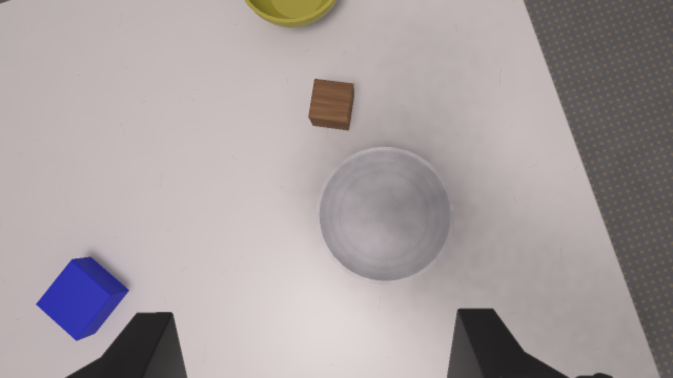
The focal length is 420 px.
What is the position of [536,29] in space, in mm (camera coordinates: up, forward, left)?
(427, 1120, -537)

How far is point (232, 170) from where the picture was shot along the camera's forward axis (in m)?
0.383

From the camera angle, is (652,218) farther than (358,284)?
Yes

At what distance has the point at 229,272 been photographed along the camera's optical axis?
14.76 inches

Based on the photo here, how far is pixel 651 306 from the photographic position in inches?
40.98

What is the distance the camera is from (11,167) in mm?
397

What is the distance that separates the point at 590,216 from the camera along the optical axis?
0.358 meters

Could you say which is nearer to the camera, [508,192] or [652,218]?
[508,192]

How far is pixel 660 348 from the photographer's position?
1.031m

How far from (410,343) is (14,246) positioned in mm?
375

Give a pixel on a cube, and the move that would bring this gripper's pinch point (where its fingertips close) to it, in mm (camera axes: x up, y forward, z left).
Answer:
(331, 104), offset (109, 244, -1)

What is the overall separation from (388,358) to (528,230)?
0.537 ft

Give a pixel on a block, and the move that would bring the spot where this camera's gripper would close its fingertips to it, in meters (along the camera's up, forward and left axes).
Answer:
(82, 297), offset (-0.053, 0.250, 0.210)

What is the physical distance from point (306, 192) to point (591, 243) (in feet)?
0.817

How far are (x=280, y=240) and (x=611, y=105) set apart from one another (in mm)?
1082

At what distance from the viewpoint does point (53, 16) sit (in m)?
0.408

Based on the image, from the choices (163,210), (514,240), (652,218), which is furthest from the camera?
(652,218)

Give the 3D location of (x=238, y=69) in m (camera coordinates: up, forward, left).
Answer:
(0.112, 0.391, 0.092)

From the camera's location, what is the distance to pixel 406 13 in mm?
385
